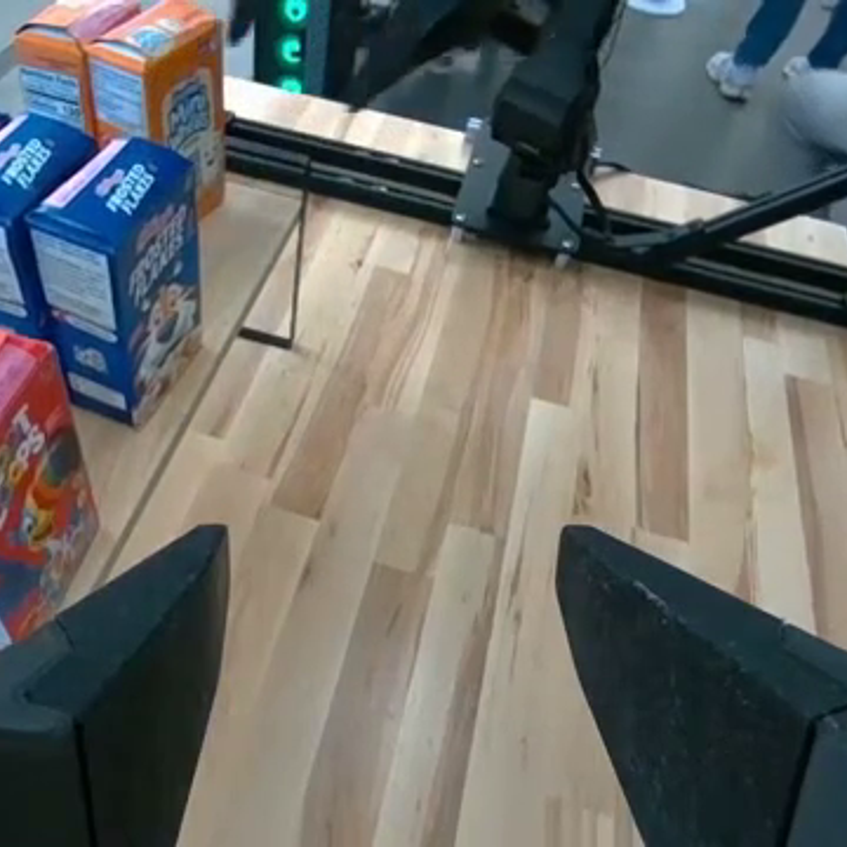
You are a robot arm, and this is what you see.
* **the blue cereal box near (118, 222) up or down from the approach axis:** up
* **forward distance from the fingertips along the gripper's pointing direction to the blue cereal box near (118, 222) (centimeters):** 22.7
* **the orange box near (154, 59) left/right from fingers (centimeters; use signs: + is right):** -10.7
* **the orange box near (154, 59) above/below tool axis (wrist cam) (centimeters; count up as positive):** 10.2
